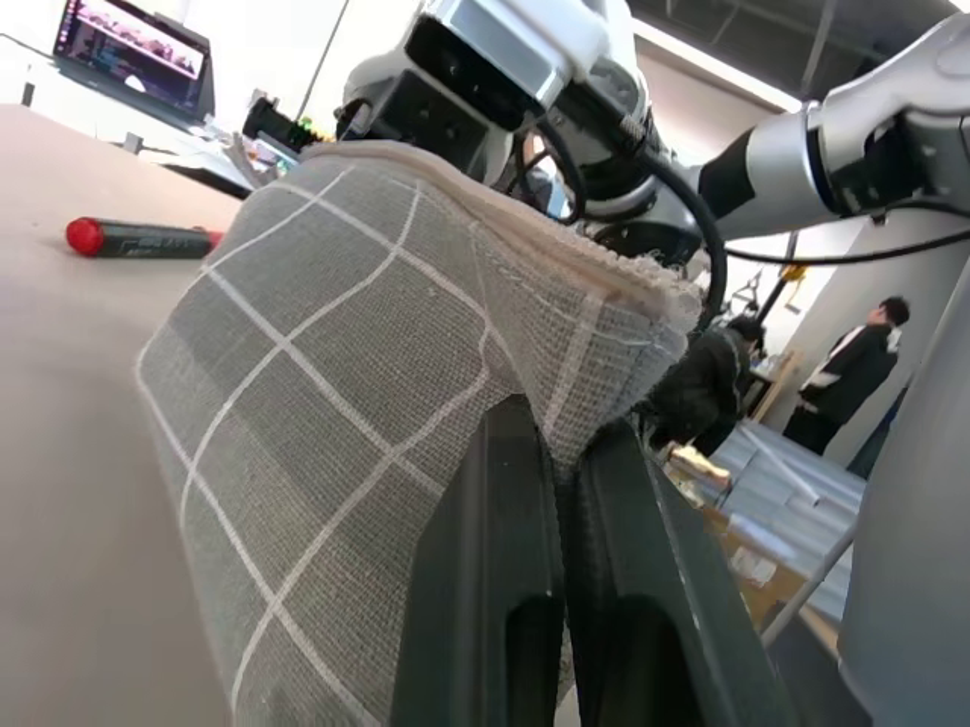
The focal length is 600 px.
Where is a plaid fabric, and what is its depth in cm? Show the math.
Position in the image: (379, 296)
Edges: (200, 604), (521, 206)
Size in pixels = √((521 - 200)² + (604 - 206)²) = 511 px
Actual size ≈ 10.3 cm
Depth = focal length × actual size / size in pixels = 600 × 10.3 / 511 = 12.1 cm
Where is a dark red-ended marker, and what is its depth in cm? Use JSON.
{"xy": [96, 238], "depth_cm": 29.9}
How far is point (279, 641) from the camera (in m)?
0.099
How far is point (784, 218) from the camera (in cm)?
34.1
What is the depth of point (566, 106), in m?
0.170
